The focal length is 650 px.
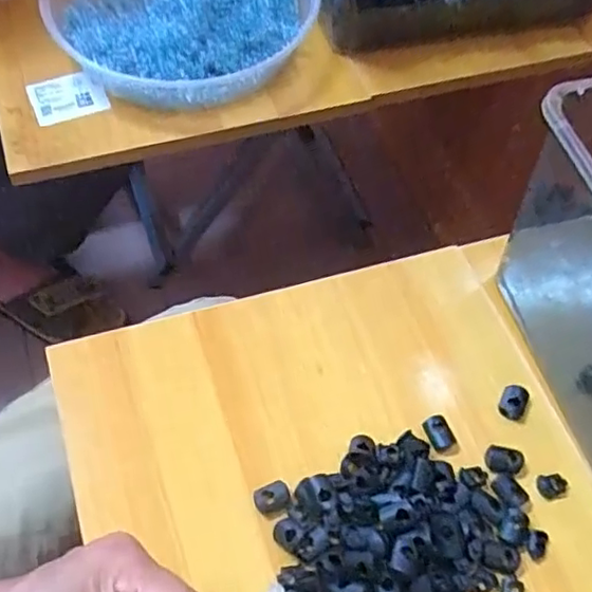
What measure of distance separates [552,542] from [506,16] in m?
0.460

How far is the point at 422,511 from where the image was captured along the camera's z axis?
36.2cm

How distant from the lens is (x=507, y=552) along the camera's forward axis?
0.369 m

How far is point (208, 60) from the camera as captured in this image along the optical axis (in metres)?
0.522

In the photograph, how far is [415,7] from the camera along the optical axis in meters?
0.582

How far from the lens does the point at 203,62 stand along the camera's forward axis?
0.523 metres

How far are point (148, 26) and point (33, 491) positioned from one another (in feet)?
1.249

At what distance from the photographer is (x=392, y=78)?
59.3 centimetres

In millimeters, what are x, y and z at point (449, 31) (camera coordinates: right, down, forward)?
(131, -233, 608)

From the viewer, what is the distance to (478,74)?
1.959ft

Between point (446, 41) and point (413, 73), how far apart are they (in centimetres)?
5.1

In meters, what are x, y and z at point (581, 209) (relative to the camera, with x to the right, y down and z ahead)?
(0.175, -0.052, 0.431)

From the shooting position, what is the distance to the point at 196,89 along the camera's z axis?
502mm

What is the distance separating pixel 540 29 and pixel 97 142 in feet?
1.360

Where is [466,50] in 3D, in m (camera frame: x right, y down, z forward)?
(0.146, -0.216, 0.610)

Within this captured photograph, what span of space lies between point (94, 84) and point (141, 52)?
0.046 metres

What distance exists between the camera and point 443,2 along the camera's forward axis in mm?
587
